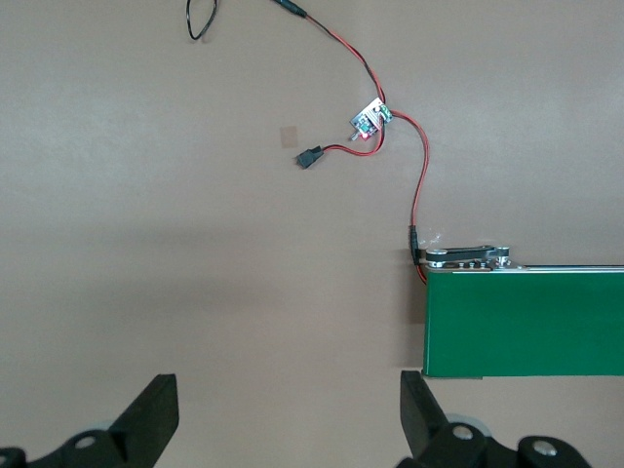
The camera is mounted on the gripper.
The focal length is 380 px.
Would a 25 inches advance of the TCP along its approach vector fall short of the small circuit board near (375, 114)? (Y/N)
N

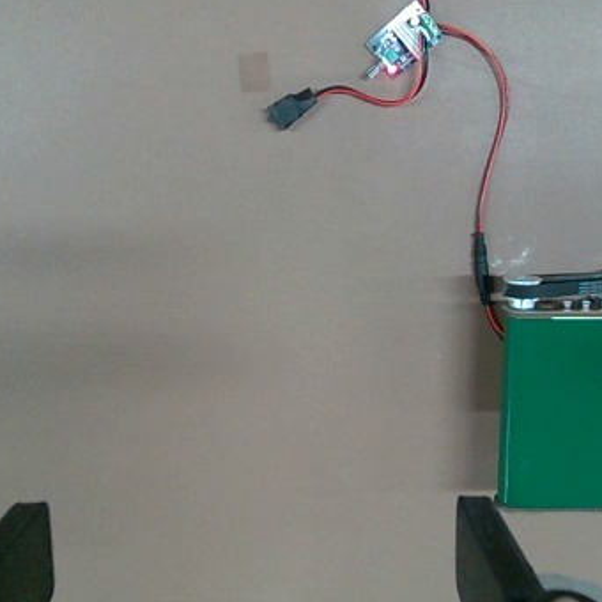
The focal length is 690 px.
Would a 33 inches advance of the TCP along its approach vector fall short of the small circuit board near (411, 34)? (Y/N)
N

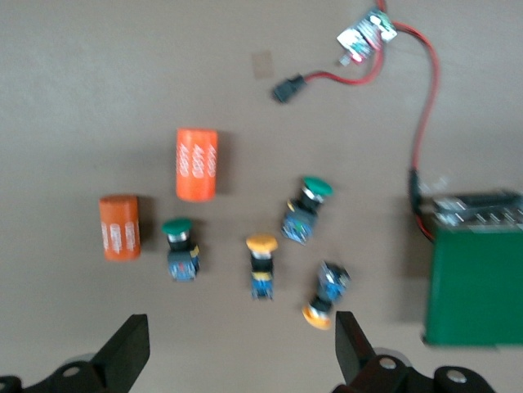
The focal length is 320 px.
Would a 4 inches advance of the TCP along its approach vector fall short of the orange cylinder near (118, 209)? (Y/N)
Y

